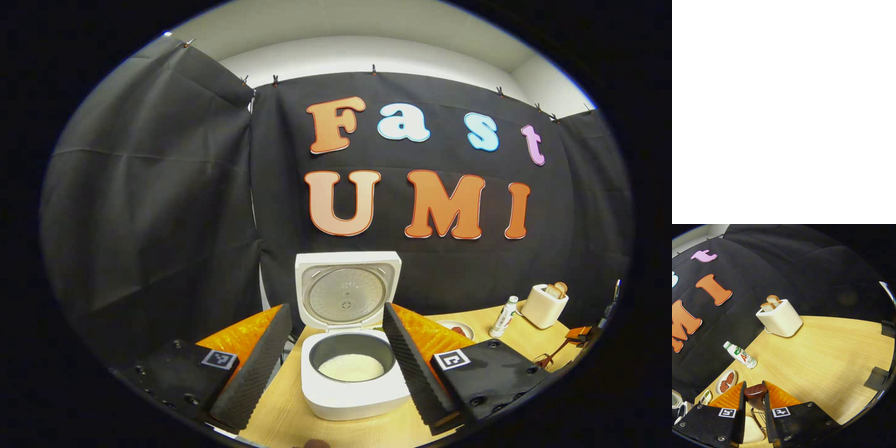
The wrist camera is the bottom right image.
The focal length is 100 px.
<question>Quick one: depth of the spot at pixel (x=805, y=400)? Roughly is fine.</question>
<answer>around 203mm</answer>
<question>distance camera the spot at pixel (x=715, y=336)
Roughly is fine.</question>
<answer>around 586mm</answer>
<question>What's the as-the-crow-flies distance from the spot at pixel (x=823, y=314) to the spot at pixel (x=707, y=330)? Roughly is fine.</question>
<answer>around 969mm</answer>
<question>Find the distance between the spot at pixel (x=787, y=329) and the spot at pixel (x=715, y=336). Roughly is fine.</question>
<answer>around 527mm</answer>
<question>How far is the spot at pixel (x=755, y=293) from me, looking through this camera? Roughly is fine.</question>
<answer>around 693mm</answer>
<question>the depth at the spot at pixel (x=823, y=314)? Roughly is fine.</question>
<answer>around 861mm</answer>
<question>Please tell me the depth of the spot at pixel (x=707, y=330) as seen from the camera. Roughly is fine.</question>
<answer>around 545mm</answer>
